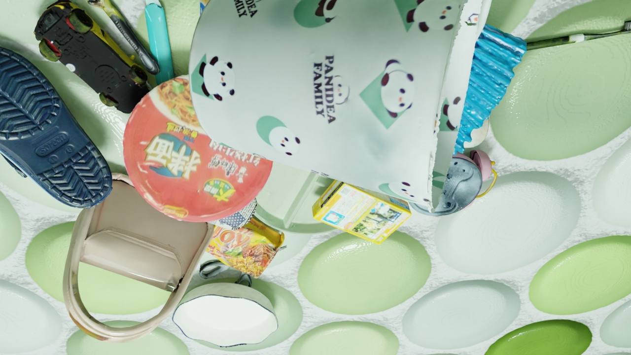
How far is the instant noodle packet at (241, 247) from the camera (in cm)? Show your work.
Edge pixels: (215, 226), (272, 259)
Actual span ≈ 11.5 cm
Span in pixels = √((272 - 215)² + (259 - 226)²) = 66 px
Focal length ≈ 450 px
Distance = focal length · actual span / span in pixels = 450 · 11.5 / 66 = 78.4 cm
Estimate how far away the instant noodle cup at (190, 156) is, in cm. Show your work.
Edge pixels: (136, 105), (241, 209)
Actual span ≈ 20.1 cm
Span in pixels = √((241 - 136)² + (209 - 105)²) = 148 px
Distance = focal length · actual span / span in pixels = 450 · 20.1 / 148 = 61.1 cm
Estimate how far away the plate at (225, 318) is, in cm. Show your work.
Edge pixels: (172, 315), (275, 315)
Actual span ≈ 20.6 cm
Span in pixels = 275 - 172 = 103 px
Distance = focal length · actual span / span in pixels = 450 · 20.6 / 103 = 90.0 cm
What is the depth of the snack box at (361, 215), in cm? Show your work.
Edge pixels: (320, 195), (399, 226)
Actual span ≈ 13.7 cm
Span in pixels = √((399 - 320)² + (226 - 195)²) = 85 px
Distance = focal length · actual span / span in pixels = 450 · 13.7 / 85 = 72.5 cm
